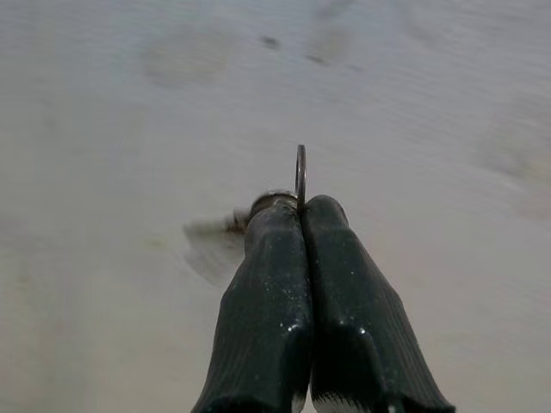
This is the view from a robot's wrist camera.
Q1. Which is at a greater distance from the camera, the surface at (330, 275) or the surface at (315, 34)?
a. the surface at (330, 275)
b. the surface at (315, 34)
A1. b

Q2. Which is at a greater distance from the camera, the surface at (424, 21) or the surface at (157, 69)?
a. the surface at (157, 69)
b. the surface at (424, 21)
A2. a

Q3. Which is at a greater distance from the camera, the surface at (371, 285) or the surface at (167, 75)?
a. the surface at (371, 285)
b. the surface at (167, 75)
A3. b

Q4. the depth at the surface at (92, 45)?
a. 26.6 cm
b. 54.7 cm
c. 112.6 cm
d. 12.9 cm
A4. a

